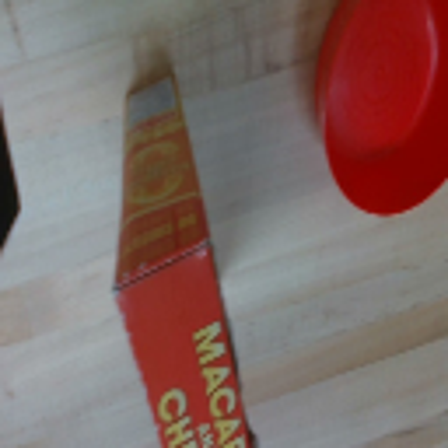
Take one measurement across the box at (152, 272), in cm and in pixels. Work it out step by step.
Actual size ~ 3.2 cm
Edge pixels: (118, 280), (211, 261)
Size in the image = sqrt((211 - 118)**2 + (280 - 261)**2) = 95 px
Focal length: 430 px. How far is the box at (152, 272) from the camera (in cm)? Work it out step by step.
Depth = focal length * actual size / size in the image = 430 * 3.2 / 95 = 14.5 cm
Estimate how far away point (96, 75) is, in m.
0.277
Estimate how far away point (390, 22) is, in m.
0.321
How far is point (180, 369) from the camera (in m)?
0.161
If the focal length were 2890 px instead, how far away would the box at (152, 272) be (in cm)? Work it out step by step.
Depth = focal length * actual size / size in the image = 2890 * 3.2 / 95 = 97.3 cm
